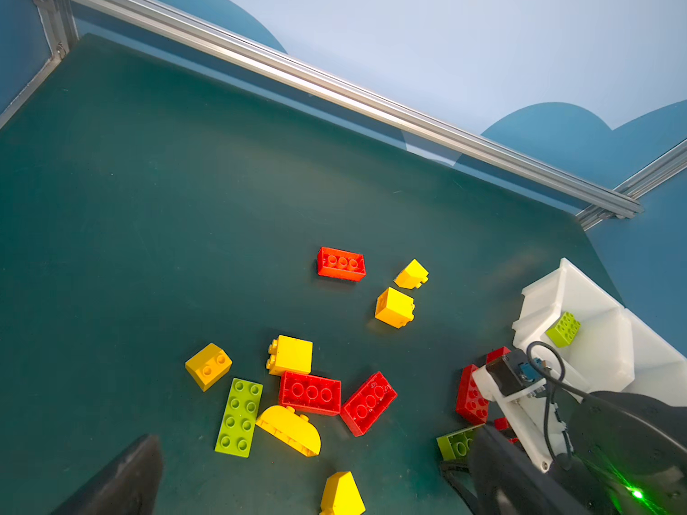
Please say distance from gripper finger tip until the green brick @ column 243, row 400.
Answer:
It's 9.0 inches.
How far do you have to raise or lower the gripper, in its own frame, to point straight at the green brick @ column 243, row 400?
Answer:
Shift 6.2 inches down.
